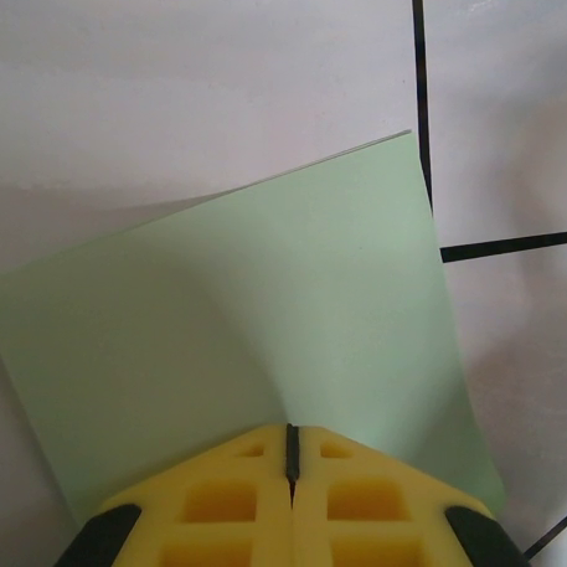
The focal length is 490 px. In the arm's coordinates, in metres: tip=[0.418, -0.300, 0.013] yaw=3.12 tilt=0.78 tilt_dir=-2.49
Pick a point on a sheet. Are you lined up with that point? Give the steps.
Sheet: at (251, 331)
Going straight down, the gripper lands at: (282, 445)
Gap right in the picture ≈ -0.008 m
Gap up in the picture ≈ 0.024 m
Picture right, in the arm's axes = (cos(yaw), sin(yaw)) = (cos(3.12), sin(3.12)) = (-1.000, 0.022)
Picture up, in the arm's axes = (-sin(yaw), cos(yaw)) = (-0.022, -1.000)
Move = gap right × picture right + gap up × picture up = -0.008 × (-1.000, 0.022) + 0.024 × (-0.022, -1.000) = (0.007, -0.024) m
New position = tip + move = (0.418, -0.300) + (0.007, -0.024) = (0.425, -0.324) m
Distance to move = √(0.007² + (-0.024)²) = 0.025 m
Lined up (within 0.02 m)? 0.025 ≥ 0.02, so no
